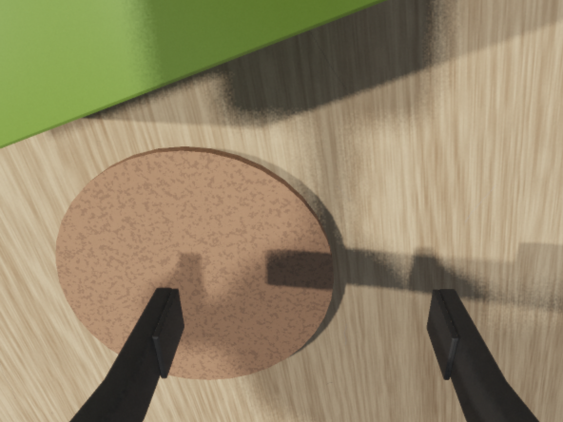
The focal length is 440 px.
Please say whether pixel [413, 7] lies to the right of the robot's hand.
yes
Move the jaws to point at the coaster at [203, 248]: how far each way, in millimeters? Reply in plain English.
Approximately 33 mm to the left and 4 mm up.
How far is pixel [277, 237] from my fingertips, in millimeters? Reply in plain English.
I estimate 27 mm.
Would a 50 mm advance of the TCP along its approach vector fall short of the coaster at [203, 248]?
no
